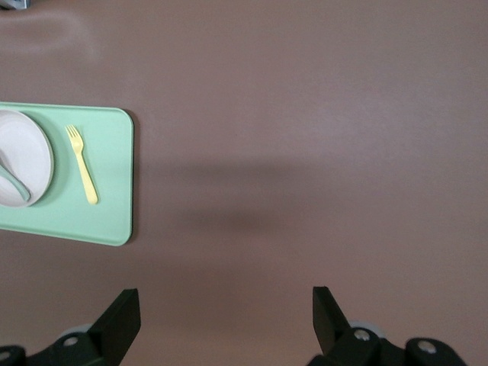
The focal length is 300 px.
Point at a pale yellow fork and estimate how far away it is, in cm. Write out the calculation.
Location: (77, 141)
Endpoints: (71, 125), (95, 204)
Size in pixels = √((95 - 71)² + (204 - 125)²) = 83 px
True size ≈ 16.1 cm
Depth = focal length · true size / size in pixels = 300 · 16.1 / 83 = 58.2 cm
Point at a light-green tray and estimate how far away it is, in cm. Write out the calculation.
Location: (63, 213)
Endpoints: (64, 237), (67, 106)
Size in pixels = √((67 - 64)² + (237 - 106)²) = 131 px
True size ≈ 26.7 cm
Depth = focal length · true size / size in pixels = 300 · 26.7 / 131 = 61.1 cm
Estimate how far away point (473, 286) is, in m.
0.47
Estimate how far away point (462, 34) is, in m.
0.43
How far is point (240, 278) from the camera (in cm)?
54.6
